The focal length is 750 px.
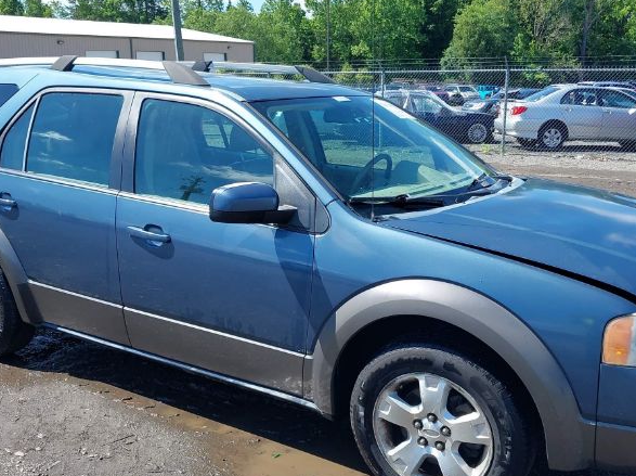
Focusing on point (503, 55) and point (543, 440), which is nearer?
point (543, 440)

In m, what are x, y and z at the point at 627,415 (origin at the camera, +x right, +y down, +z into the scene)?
(1.12, 0.64, 2.71)

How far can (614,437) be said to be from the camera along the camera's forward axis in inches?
108

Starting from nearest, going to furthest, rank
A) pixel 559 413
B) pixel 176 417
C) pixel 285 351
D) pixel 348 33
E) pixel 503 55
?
pixel 559 413 → pixel 285 351 → pixel 176 417 → pixel 503 55 → pixel 348 33

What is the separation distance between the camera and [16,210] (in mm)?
4372

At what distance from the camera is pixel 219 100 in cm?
377

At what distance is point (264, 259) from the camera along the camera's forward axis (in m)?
3.40

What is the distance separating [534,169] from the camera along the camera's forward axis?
47.7 feet

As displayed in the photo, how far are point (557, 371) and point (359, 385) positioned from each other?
851 millimetres

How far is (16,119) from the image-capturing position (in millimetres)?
4560

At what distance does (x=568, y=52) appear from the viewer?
6668 centimetres

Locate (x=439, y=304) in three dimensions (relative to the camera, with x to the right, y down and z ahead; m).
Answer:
(0.48, 0.26, 2.95)

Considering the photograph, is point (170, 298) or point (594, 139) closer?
point (170, 298)

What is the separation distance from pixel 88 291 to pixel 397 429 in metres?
1.91

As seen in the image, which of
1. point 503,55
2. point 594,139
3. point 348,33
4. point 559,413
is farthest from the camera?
point 348,33

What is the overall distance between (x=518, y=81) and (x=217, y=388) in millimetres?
46152

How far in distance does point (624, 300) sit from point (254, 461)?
1906 mm

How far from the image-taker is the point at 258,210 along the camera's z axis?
3257 mm

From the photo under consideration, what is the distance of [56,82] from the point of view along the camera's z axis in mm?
4438

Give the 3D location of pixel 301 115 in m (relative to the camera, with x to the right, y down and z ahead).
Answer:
(-0.08, -0.64, 3.90)

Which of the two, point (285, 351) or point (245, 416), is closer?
point (285, 351)

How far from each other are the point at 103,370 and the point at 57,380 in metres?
0.29

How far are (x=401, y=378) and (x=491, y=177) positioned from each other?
159cm
